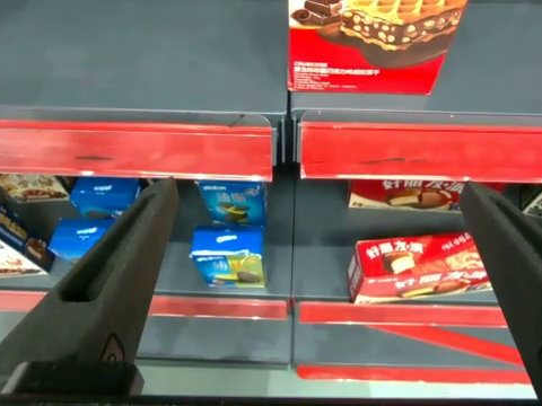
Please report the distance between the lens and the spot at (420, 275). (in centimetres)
46.2 cm.

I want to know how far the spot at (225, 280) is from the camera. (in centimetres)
54.0 cm.

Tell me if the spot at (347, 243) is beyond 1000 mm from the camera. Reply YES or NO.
NO.

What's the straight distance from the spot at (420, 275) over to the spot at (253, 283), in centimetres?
23.5 cm.

